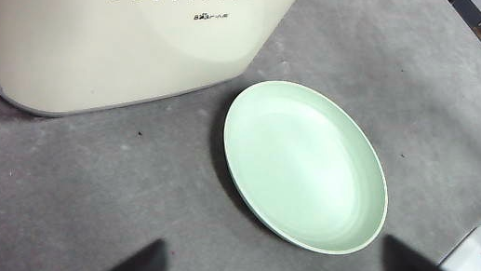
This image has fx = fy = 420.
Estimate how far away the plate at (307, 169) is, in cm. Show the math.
Real span: about 20.1 cm
Opposite edges: (235, 98), (374, 238)
Span in pixels = sqrt((374 - 235)^2 + (238 - 98)^2) = 197 px
Depth = focal length * real span / span in pixels = 420 * 20.1 / 197 = 42.9 cm
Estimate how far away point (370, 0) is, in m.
0.778
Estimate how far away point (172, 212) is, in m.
0.354
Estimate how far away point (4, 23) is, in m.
0.261
